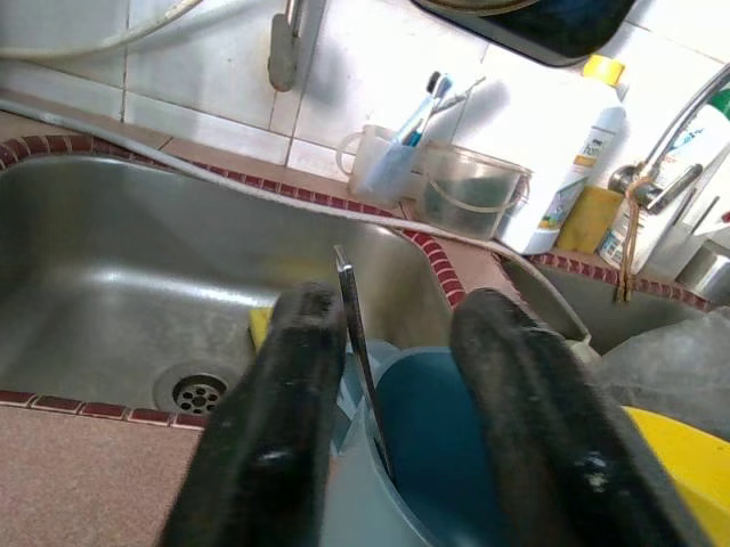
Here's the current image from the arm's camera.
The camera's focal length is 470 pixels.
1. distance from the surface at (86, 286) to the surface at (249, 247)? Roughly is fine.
18 centimetres
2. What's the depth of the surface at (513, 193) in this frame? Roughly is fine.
54 centimetres
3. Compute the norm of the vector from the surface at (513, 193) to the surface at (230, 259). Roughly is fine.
34 centimetres
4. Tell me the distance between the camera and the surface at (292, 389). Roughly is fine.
7 centimetres
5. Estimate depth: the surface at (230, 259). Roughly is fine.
54 centimetres
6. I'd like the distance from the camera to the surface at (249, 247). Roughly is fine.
54 centimetres
